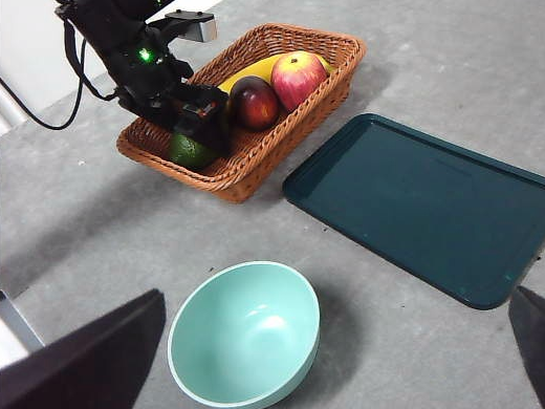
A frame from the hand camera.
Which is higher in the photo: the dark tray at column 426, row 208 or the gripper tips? the dark tray at column 426, row 208
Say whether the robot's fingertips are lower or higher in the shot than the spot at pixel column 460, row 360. higher
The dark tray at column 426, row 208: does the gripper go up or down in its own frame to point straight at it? down
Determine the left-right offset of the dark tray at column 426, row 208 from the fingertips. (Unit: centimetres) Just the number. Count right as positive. 9.0
